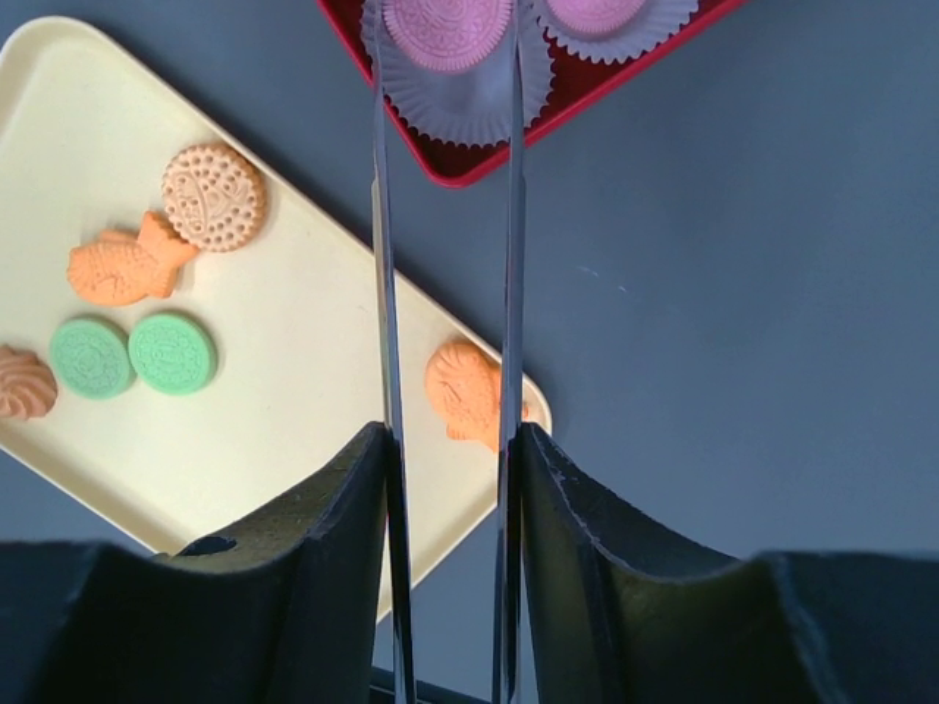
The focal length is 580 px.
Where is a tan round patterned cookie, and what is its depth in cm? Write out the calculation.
Position in the image: (213, 191)
Edges: (204, 143), (225, 251)
Size in pixels = sqrt((225 - 204)^2 + (251 - 143)^2) = 110 px
Physical size: about 4.8 cm
Distance = focal length * physical size / size in pixels = 580 * 4.8 / 110 = 25.3 cm
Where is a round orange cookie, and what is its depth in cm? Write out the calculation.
Position in the image: (27, 382)
Edges: (28, 352), (28, 418)
Size in pixels = 418 - 352 = 66 px
Physical size: about 3.6 cm
Distance = focal length * physical size / size in pixels = 580 * 3.6 / 66 = 31.6 cm
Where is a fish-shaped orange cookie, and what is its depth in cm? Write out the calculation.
Position in the image: (119, 270)
Edges: (75, 289), (186, 242)
Size in pixels = sqrt((186 - 75)^2 + (289 - 242)^2) = 121 px
Physical size: about 5.8 cm
Distance = focal length * physical size / size in pixels = 580 * 5.8 / 121 = 27.8 cm
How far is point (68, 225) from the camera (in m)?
0.28
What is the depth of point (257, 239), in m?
0.28
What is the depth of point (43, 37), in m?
0.25
